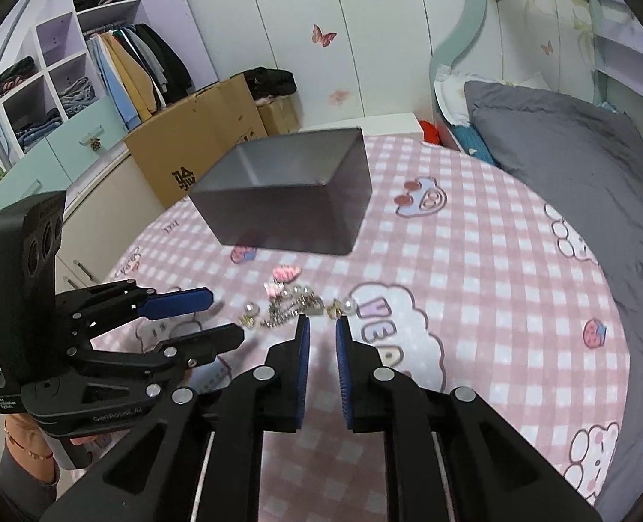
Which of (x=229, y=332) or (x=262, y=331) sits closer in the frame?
(x=229, y=332)

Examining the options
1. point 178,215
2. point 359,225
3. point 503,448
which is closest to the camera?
point 503,448

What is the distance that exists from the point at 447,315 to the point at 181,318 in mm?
206

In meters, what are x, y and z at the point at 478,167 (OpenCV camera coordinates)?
(0.173, -0.103, 0.242)

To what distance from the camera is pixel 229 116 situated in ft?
2.487

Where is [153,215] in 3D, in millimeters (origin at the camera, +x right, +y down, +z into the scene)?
(-716, -191, 954)

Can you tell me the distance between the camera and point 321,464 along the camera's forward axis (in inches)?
4.32

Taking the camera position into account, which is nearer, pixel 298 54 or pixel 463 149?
pixel 463 149

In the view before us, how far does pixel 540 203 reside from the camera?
187 millimetres

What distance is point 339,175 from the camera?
168 millimetres

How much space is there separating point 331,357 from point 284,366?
2.82 inches

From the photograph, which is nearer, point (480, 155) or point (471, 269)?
point (471, 269)

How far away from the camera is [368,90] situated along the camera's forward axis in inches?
44.66

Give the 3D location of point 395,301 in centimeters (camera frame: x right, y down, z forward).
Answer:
(4.8, 2.6, 16.7)

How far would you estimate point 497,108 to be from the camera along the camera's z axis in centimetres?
74.4

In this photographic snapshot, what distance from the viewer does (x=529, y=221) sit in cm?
17.7

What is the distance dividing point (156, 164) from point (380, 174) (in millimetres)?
918

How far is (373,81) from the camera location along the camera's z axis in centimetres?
109.4

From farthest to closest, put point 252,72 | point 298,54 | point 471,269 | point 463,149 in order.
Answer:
point 298,54
point 252,72
point 463,149
point 471,269

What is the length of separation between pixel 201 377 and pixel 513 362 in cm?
20.3

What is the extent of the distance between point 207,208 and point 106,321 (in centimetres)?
13.0

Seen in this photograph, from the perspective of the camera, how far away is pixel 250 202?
191 mm

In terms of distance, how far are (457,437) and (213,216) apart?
0.767 ft
